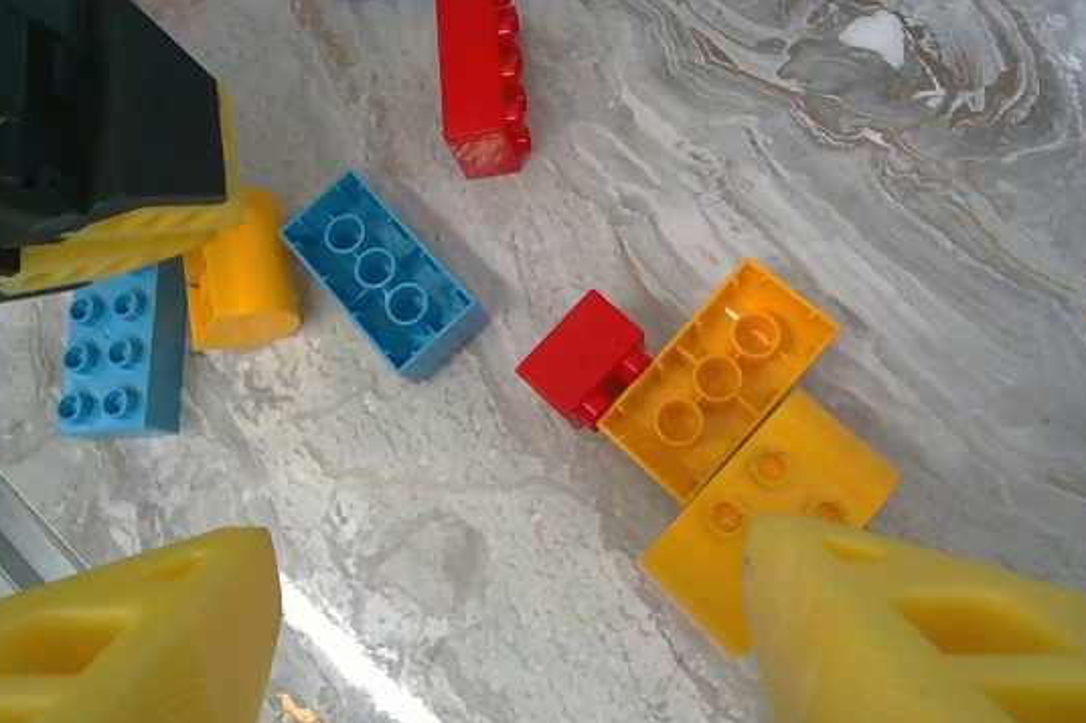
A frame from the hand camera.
Please check if the small red brick at column 584, row 353's width goes beyond 1.3cm.
Options: Yes | No
Yes
Report the depth value at the small red brick at column 584, row 353.
Options: 218.8cm | 21.3cm | 100.6cm | 46.3cm
21.3cm
